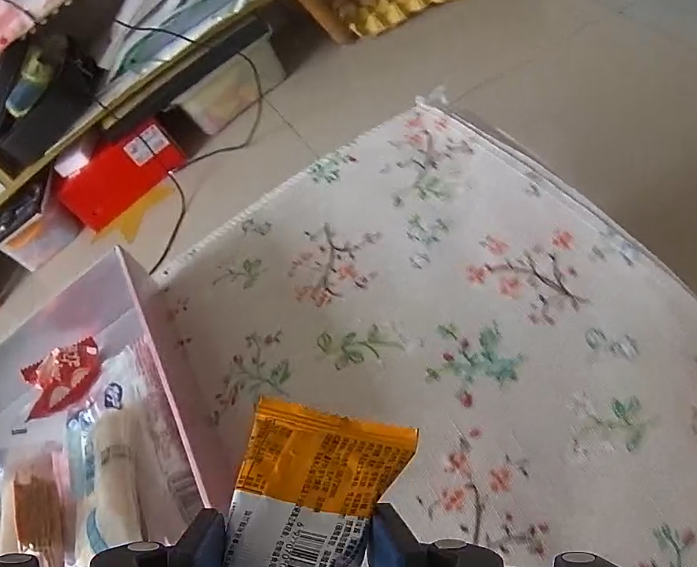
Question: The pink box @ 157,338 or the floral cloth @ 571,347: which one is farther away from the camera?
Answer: the pink box

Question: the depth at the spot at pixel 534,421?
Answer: approximately 219 mm

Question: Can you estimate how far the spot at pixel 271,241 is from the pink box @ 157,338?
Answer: approximately 94 mm

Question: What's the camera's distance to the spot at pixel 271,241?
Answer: approximately 337 mm

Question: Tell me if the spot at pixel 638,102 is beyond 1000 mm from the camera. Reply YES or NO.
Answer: NO

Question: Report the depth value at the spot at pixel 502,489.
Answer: approximately 207 mm

